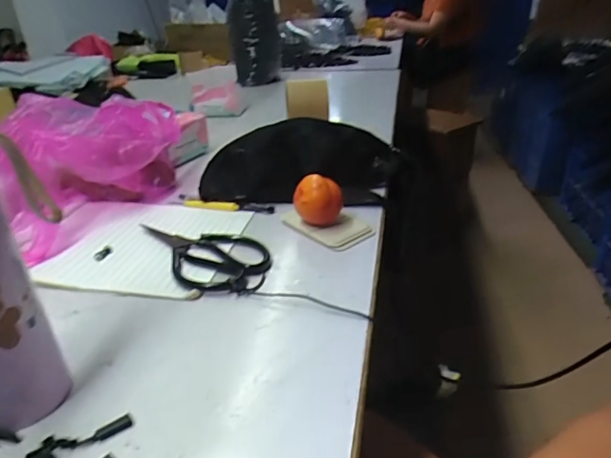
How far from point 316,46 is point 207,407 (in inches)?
73.92

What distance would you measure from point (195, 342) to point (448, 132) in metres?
1.499

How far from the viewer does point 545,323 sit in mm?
2033

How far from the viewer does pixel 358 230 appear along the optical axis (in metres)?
0.515

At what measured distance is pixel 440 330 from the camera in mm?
2006

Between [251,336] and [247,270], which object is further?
[247,270]

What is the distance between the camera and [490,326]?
2.033 meters

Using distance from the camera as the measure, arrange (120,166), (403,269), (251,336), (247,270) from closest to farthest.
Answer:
1. (251,336)
2. (247,270)
3. (120,166)
4. (403,269)

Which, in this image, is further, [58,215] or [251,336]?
[251,336]

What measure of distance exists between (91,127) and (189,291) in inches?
10.80

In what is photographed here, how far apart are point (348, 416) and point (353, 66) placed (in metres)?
1.496

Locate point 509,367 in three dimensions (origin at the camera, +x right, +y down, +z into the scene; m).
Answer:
(0.917, 0.624, 1.988)

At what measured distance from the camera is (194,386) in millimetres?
335

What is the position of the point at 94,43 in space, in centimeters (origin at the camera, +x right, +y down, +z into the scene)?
(-91.3, -80.3, 191.6)

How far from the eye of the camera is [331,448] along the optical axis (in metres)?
0.289

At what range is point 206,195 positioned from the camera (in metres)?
0.593

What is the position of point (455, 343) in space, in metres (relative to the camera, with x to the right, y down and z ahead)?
(0.679, 0.518, 2.006)

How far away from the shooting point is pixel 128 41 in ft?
5.684

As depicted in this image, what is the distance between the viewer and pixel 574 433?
0.299 metres

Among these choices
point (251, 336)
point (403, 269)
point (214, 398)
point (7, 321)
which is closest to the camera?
point (7, 321)

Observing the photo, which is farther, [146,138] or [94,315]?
[146,138]

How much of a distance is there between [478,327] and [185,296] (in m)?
1.883

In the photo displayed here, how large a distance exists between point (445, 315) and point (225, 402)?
1.845 m
